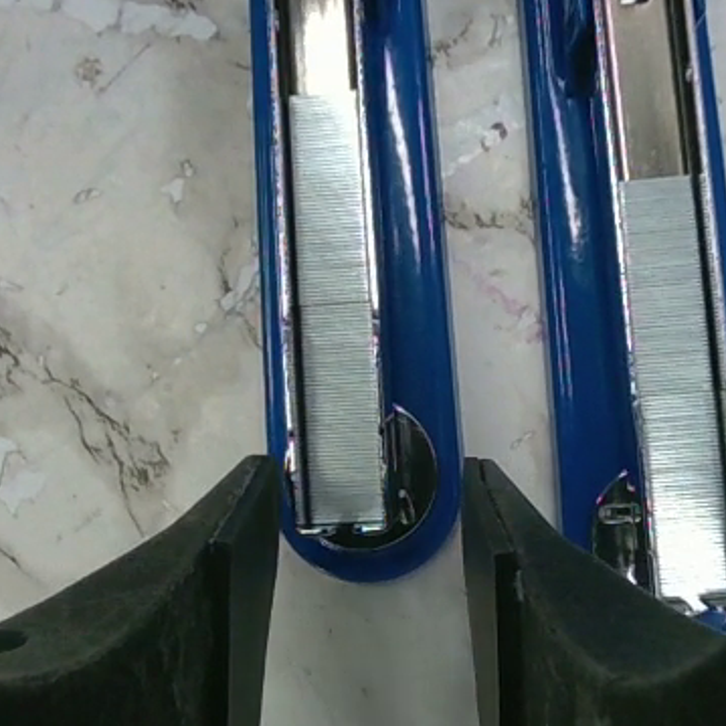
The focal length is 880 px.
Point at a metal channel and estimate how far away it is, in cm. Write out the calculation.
Position in the image: (332, 223)
Edge pixels: (290, 207), (371, 202)
Apparent size = √((371 - 290)² + (207 - 202)²) = 81 px
Real size ≈ 1.3 cm
Distance = focal length · real size / apparent size = 880 · 1.3 / 81 = 14.1 cm
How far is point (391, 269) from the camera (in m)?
0.163
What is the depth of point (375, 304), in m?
0.145
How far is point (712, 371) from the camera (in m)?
0.138
